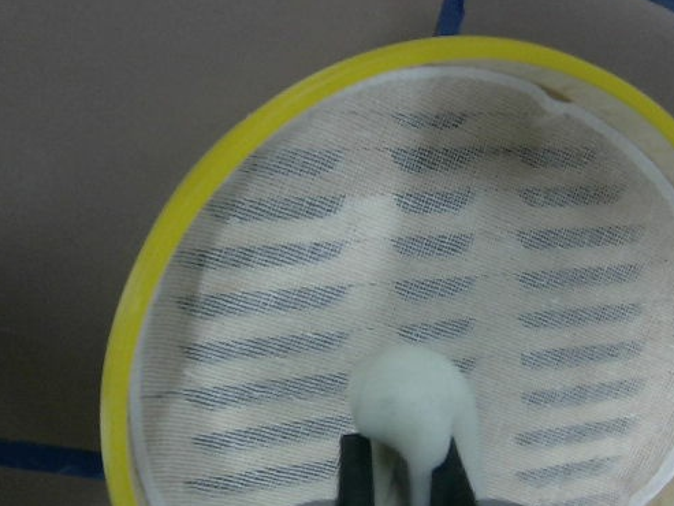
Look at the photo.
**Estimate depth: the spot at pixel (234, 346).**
20.4 cm

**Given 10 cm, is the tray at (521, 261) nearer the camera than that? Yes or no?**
No

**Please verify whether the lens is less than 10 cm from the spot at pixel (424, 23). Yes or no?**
No

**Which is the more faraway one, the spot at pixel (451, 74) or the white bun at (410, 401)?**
The spot at pixel (451, 74)

